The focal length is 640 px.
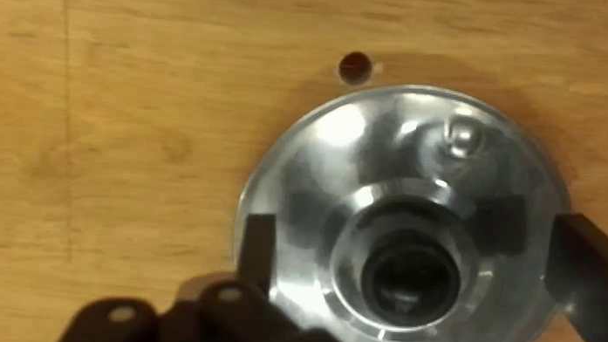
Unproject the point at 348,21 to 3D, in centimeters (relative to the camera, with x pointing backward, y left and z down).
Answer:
(-17.7, -1.2, -4.1)

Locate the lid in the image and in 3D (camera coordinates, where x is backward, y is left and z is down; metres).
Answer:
(340,147), at (-0.181, -0.010, -0.007)

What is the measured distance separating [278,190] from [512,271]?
7.3 cm

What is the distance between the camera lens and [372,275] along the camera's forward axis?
0.585 feet

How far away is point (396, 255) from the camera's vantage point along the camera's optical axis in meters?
0.18

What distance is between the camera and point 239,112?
0.18m

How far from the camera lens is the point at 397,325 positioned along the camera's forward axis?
18.3cm

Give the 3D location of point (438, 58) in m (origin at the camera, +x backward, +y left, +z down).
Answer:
(-0.178, -0.037, -0.031)

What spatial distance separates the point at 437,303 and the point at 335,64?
0.239 feet

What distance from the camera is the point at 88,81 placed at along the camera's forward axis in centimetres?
18.5

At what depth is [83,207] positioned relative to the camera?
193mm

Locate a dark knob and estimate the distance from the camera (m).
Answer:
(412,282), 0.178 m

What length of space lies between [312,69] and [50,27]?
7.5 centimetres

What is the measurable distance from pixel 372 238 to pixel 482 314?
1.71 inches

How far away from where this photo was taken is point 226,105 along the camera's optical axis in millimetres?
184

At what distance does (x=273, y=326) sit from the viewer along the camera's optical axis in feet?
0.35
